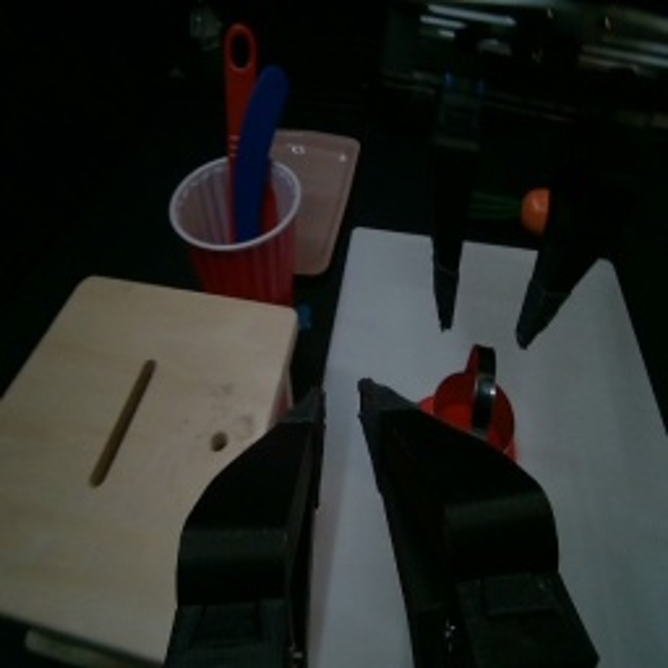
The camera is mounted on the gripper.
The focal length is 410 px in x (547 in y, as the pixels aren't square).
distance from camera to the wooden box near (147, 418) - 8.1 in
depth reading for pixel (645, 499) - 10.9 in
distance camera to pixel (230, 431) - 7.9 in
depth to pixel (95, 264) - 17.1 in
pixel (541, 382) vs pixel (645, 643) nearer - pixel (645, 643)
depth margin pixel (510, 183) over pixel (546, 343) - 5.1 in
